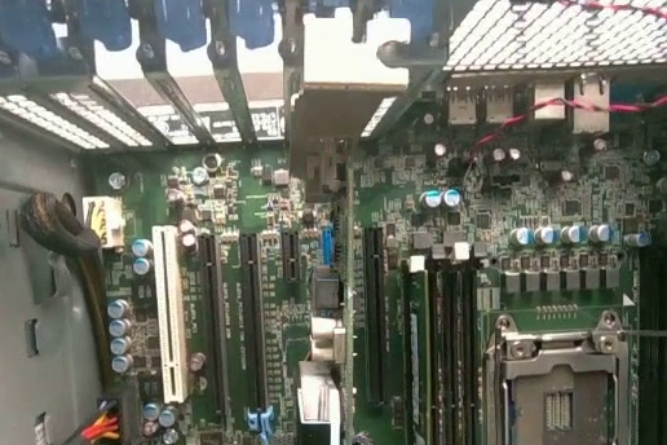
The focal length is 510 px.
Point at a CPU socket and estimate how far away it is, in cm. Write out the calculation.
Position in the image: (559, 384)
Endpoints: (486, 407), (627, 404)
Size in pixels = √((627 − 486)² + (407 − 404)²) = 141 px
Physical size ≈ 7.6 cm
Depth = focal length × physical size ÷ size in pixels = 510 × 7.6 ÷ 141 = 27.5 cm
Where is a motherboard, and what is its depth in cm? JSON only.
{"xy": [509, 255], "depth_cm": 26.0}
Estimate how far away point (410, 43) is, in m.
0.14
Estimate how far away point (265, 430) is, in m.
0.25
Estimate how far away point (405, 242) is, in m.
0.26
